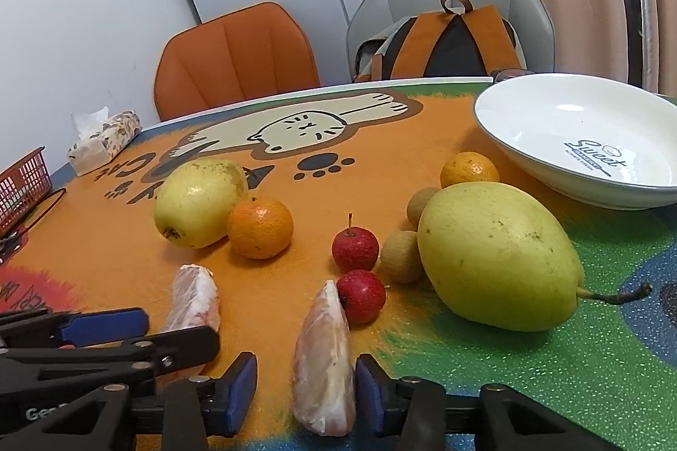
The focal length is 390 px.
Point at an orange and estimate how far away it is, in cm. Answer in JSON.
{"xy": [261, 227], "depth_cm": 23.6}
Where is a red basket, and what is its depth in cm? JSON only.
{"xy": [23, 184], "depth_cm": 58.9}
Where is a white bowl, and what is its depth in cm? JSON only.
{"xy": [603, 142], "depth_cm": 23.5}
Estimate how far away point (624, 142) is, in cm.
22.6
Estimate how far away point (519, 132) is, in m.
0.258
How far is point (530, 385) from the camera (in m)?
0.139
